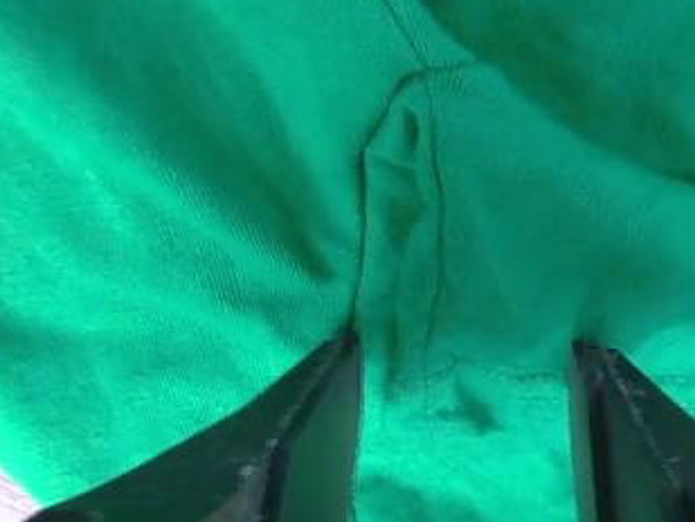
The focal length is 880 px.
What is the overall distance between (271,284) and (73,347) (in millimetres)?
33

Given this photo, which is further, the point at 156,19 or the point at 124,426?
the point at 124,426

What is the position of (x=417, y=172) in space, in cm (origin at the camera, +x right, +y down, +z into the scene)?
(1.0, -1.3, 12.6)

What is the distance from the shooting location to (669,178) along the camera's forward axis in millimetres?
135

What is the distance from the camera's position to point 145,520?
7.6 centimetres

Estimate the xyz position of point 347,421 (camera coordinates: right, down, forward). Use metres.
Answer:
(0.000, 0.022, 0.120)

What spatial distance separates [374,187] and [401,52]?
2.3 cm

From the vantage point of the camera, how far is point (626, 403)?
0.352 feet

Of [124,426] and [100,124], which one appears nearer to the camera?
[100,124]

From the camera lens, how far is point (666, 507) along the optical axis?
77 mm

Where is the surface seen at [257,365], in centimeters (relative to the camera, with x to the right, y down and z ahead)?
(-1.5, 1.8, 15.2)

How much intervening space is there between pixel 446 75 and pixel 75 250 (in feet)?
0.196

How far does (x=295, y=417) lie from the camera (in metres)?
0.107

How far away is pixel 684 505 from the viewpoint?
76 mm

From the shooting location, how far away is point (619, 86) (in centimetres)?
12.9

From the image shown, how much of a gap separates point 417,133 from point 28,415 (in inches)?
3.05

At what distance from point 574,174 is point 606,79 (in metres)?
0.015

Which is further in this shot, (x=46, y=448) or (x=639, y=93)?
(x=46, y=448)

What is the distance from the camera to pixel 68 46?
113mm

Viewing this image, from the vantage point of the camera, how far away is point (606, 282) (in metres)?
0.140
